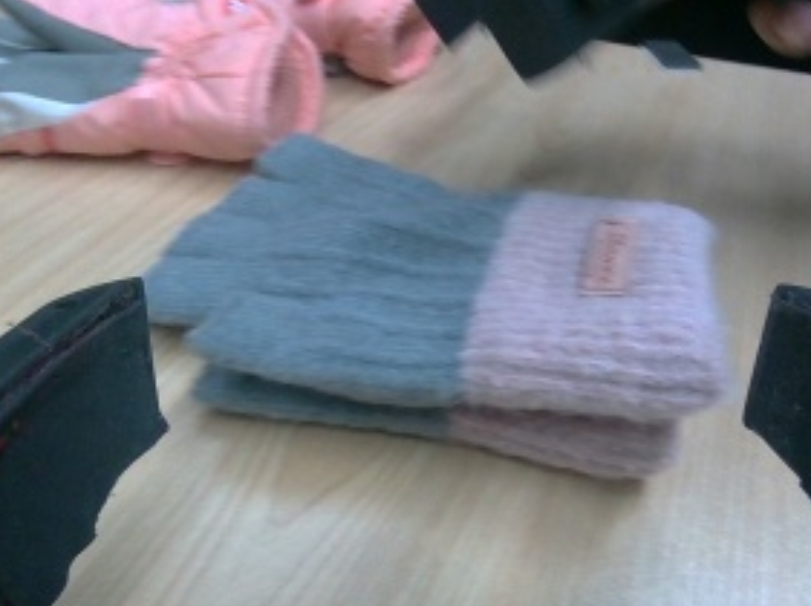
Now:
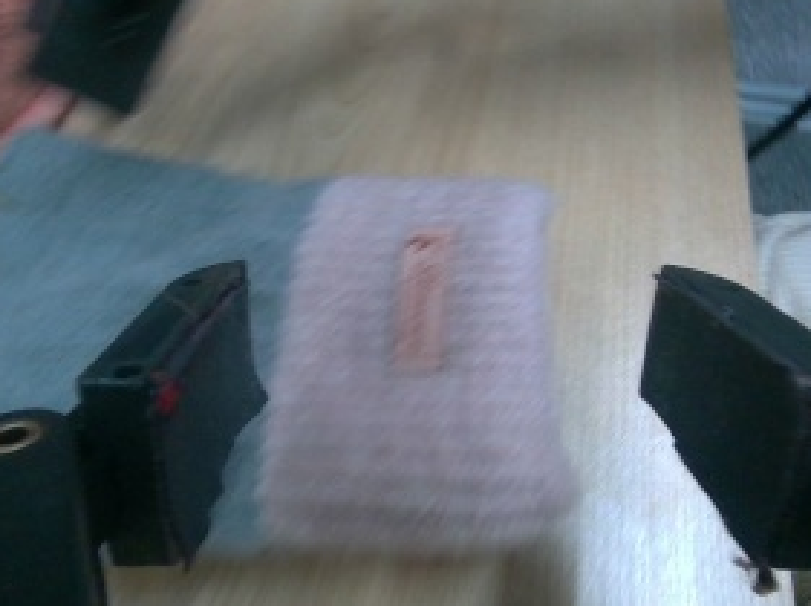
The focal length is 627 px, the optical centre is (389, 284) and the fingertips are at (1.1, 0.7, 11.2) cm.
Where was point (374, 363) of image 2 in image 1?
[566, 289]
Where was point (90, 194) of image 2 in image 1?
[339, 179]
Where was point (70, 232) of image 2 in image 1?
[320, 198]
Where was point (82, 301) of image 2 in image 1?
[326, 231]
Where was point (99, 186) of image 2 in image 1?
[347, 175]
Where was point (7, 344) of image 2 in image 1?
[264, 251]
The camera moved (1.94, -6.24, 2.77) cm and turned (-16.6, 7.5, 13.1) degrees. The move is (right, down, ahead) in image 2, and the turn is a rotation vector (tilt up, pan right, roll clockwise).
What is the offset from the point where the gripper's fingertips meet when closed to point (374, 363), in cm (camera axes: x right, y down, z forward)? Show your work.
Same point in image 1: (566, 289)
Lens distortion: small
Corrected for the turn = (566, 289) rotated by (16.6, -7.5, -13.1) degrees = (462, 74)
Shift in y = 74 - 363 = -289 px
Pixels from centre = 74 - 284 = -210 px
Depth = (focal length * move down - pixels from centre * move ahead) / shift = (627 * (-6.24) - (-210) * 2.77) / (-289) = (-3912.48 - (-581.7)) / (-289) = -3330.78 / (-289) = 11.5 cm
Right of the camera = (x - centre x) * depth / focal length = (374 - 389) * 11.5 / 627 = -0.3 cm
Down from the camera = (y - centre y) * depth / focal length = (363 - 284) * 11.5 / 627 = 1.4 cm
From the fingertips = (right, down, depth) - fingertips = (-0.3, 1.4, 11.5) - (1.1, 0.7, 11.2) = (-1.4, 0.7, 0.3) cm
Is that point where the fingertips would close? yes
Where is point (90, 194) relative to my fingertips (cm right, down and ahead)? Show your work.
Same point in image 1: (339, 179)
Lens distortion: small
Corrected for the turn = (339, 179) rotated by (16.6, -7.5, -13.1) degrees = (198, 0)
Shift in y = 0 - 194 = -194 px
Pixels from centre = 0 - 284 = -284 px
Depth = (focal length * move down - pixels from centre * move ahead) / shift = (627 * (-6.24) - (-284) * 2.77) / (-194) = (-3912.48 - (-786.68)) / (-194) = -3125.8 / (-194) = 16.1 cm
Right of the camera = (x - centre x) * depth / focal length = (90 - 389) * 16.1 / 627 = -7.7 cm
Down from the camera = (y - centre y) * depth / focal length = (194 - 284) * 16.1 / 627 = -2.3 cm
From the fingertips = (right, down, depth) - fingertips = (-7.7, -2.3, 16.1) - (1.1, 0.7, 11.2) = (-8.8, -3.0, 4.9) cm
Is that point where the fingertips would close? no
